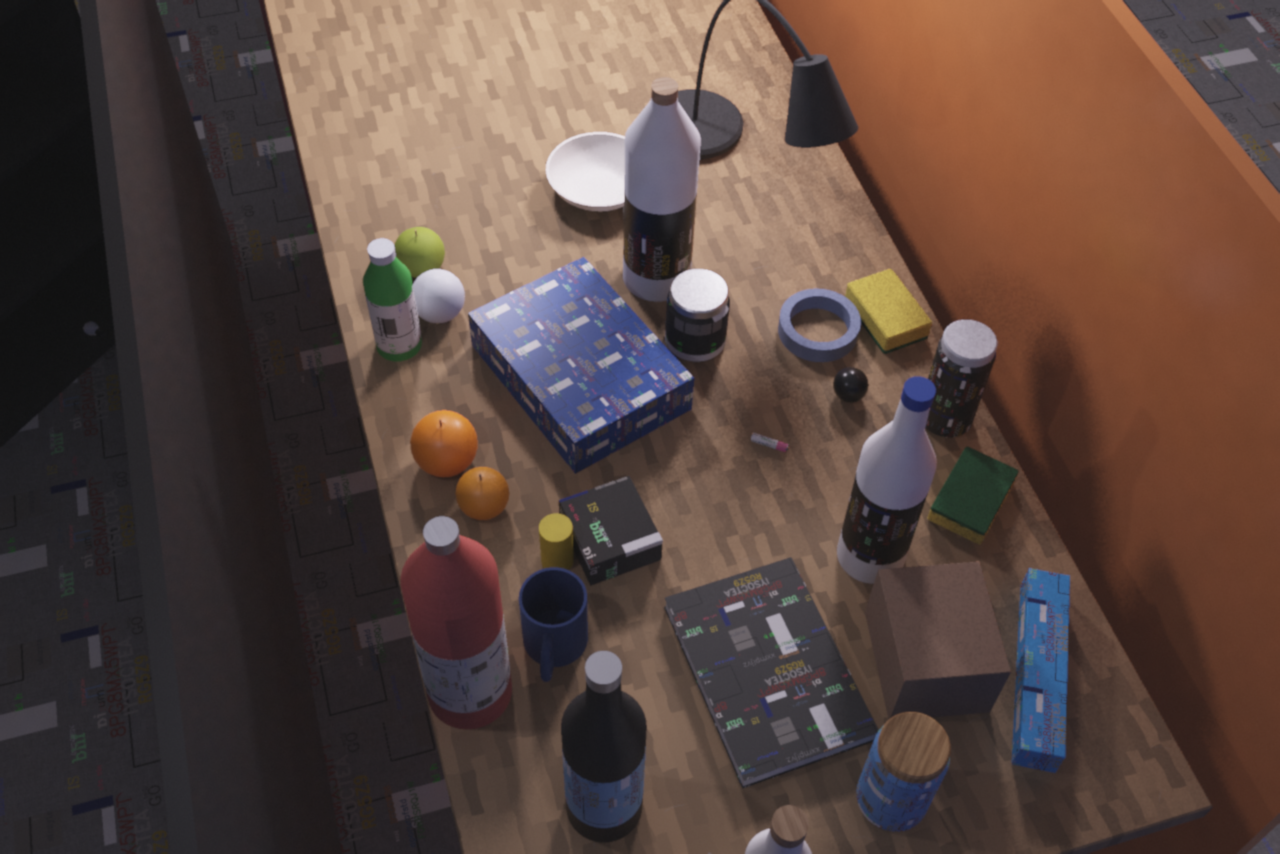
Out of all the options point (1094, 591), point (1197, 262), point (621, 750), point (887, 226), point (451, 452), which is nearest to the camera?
point (621, 750)

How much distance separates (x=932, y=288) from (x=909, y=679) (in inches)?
31.24

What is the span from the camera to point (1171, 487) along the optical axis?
1.508 meters

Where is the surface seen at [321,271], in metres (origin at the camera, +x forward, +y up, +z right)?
(3.049, 0.342, -0.701)

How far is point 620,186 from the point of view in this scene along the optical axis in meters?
1.884

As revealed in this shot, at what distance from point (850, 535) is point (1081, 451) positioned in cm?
37.7

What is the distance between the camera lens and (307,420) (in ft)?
9.211

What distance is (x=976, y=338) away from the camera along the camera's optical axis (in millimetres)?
1547

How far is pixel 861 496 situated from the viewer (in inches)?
56.04

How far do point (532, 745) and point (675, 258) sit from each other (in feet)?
2.068

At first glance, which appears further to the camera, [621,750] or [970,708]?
[970,708]

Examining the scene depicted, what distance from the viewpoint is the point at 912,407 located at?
51.53 inches

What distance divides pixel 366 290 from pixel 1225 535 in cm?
97.8

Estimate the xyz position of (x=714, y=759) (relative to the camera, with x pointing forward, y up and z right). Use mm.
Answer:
(1403, -337, 75)

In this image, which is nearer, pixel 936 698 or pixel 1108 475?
pixel 936 698

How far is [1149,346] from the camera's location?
148.7cm

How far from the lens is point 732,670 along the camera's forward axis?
143.9cm
